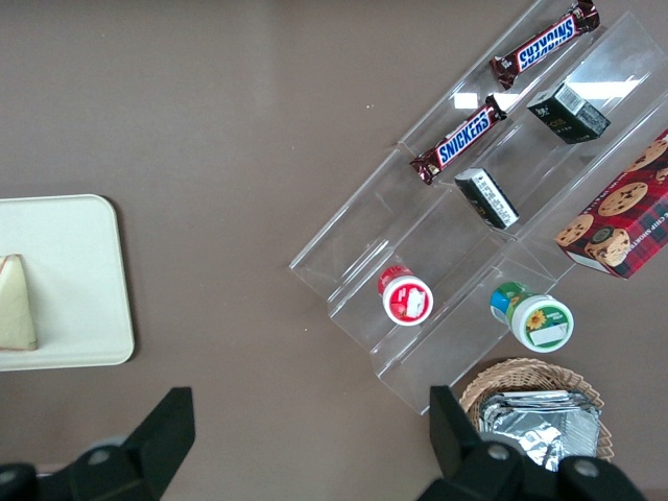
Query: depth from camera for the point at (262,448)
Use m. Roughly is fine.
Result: 0.66 m
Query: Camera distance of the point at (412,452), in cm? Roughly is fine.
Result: 66 cm
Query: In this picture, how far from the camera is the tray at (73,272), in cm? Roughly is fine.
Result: 62 cm
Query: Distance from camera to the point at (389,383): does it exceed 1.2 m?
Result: no
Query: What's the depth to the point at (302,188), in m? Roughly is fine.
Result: 0.59 m
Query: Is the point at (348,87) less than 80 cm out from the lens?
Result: yes
